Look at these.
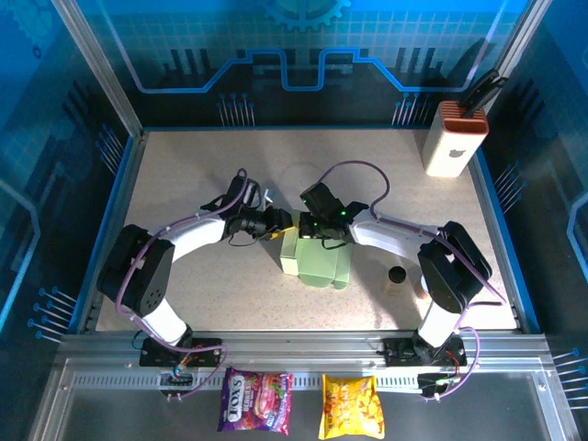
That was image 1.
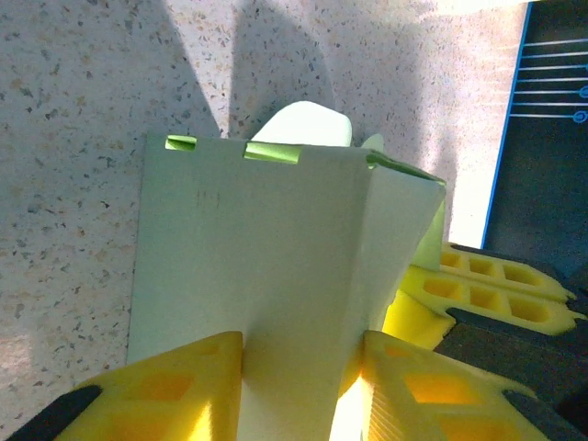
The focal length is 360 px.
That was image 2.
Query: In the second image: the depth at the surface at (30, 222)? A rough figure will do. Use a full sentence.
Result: Along the camera's viewing axis, the surface at (30, 222) is 0.11 m out.
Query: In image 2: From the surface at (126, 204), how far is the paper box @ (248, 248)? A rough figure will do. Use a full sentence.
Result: As the crow flies, the surface at (126, 204) to the paper box @ (248, 248) is 0.07 m.
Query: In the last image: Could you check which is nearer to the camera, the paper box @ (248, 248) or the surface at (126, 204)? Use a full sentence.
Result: From the camera's viewpoint, the closer of the paper box @ (248, 248) and the surface at (126, 204) is the paper box @ (248, 248).
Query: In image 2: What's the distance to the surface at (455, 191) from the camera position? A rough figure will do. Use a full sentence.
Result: Along the camera's viewing axis, the surface at (455, 191) is 0.44 m out.
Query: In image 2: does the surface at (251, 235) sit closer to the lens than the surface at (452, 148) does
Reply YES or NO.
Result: YES
